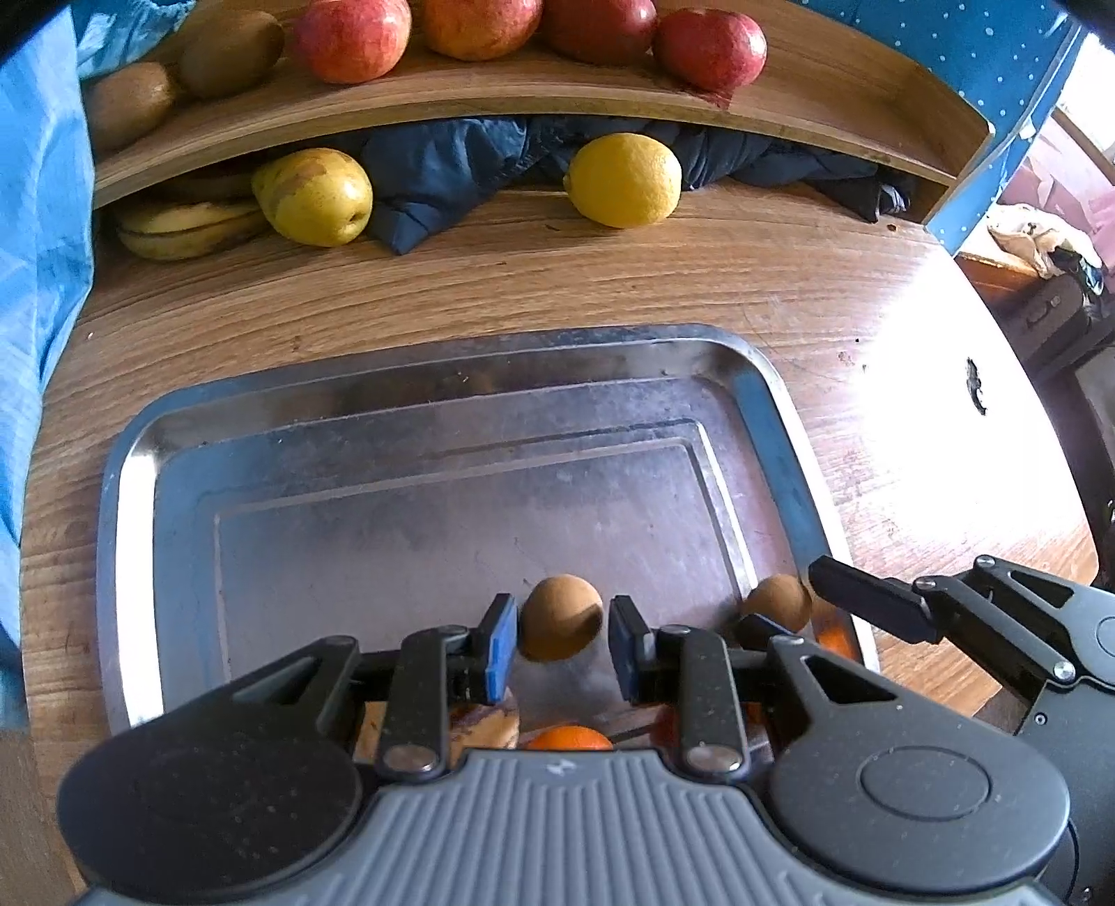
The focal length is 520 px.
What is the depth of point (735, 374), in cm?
22.9
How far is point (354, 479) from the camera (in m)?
0.185
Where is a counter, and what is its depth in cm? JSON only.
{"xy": [906, 363], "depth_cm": 27.1}
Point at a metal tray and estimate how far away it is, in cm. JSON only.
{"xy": [126, 488], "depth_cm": 15.3}
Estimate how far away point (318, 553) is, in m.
0.172
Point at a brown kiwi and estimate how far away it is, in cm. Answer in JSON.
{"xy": [562, 617], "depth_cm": 14.6}
